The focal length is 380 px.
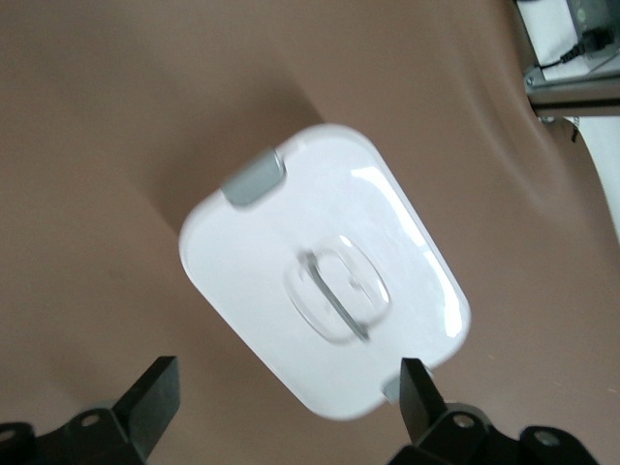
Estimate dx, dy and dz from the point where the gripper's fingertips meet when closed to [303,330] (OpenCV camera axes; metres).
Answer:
(0.000, 0.045, 0.264)

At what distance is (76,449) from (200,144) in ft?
1.480

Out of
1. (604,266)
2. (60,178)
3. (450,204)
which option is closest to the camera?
(60,178)

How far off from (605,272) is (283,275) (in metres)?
0.599

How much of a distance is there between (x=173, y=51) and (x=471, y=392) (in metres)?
0.728

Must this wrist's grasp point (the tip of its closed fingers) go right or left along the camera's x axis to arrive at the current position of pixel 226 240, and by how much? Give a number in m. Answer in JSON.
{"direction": "left", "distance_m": 0.079}

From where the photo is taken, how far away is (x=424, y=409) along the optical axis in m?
0.117

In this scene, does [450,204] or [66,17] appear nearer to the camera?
[66,17]

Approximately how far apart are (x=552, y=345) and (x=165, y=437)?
0.699 meters

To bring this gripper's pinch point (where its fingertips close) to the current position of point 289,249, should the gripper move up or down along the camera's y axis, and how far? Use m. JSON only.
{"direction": "up", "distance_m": 0.049}

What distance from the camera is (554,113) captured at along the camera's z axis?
0.527 metres

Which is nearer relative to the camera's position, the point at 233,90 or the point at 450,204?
the point at 233,90

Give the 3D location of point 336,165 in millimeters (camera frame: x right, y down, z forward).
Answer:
(24, -72, 380)

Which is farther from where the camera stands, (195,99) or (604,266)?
(604,266)

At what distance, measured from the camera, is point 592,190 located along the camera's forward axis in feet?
1.977

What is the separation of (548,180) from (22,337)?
824 mm

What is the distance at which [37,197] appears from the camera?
1.594 ft

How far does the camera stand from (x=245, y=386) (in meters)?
0.611

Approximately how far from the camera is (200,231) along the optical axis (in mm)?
377

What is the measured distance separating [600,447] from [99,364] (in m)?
0.974

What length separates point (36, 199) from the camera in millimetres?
487

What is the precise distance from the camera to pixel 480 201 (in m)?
0.579

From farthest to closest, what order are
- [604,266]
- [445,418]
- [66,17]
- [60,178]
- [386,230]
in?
1. [604,266]
2. [60,178]
3. [66,17]
4. [386,230]
5. [445,418]

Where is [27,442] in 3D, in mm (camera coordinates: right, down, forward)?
(-75, 54, 98)

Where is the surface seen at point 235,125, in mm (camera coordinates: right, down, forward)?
(-103, -148, 498)

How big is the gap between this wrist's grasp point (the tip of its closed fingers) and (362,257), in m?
0.260

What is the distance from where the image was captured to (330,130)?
373 millimetres
